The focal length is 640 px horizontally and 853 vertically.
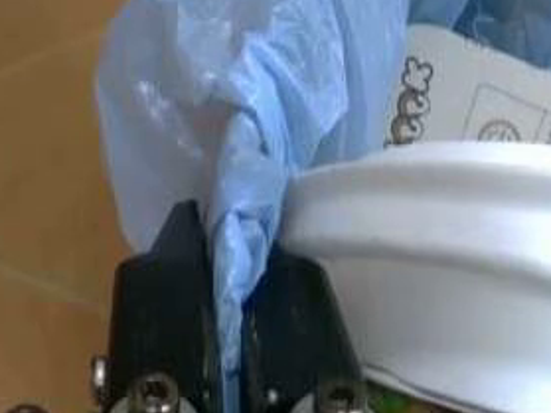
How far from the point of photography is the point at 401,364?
0.111m

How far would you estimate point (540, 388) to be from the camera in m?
0.107

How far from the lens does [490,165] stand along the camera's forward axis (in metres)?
0.096

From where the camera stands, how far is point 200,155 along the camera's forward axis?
0.379ft

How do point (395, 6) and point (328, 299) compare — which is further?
point (395, 6)

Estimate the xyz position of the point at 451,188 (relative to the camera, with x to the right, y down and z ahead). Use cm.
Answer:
(2.5, -0.2, 9.8)

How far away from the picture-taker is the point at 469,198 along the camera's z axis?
9.8 centimetres

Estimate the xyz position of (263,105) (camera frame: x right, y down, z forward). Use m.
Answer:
(-0.002, -0.012, 0.106)

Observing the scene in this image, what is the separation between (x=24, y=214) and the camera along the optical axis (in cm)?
36.1

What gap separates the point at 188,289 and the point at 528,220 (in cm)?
4.9

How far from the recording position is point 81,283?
0.360 meters

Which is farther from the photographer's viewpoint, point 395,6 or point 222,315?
point 395,6

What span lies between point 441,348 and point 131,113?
6.5cm

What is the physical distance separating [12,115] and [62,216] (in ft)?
0.199

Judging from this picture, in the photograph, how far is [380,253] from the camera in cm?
10.4

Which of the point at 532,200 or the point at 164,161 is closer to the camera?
the point at 532,200

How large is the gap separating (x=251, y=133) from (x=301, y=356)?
29 mm

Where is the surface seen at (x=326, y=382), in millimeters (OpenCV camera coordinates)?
(7, 18, 88)

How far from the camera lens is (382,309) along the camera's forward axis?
10.8 cm
